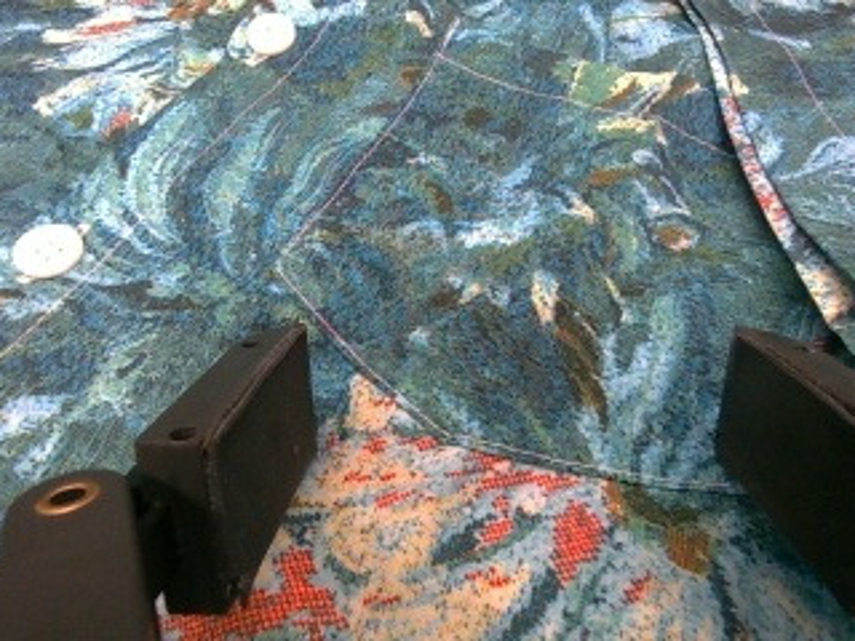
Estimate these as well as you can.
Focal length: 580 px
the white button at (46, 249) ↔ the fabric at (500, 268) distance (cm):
11.7
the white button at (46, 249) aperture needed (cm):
1.9
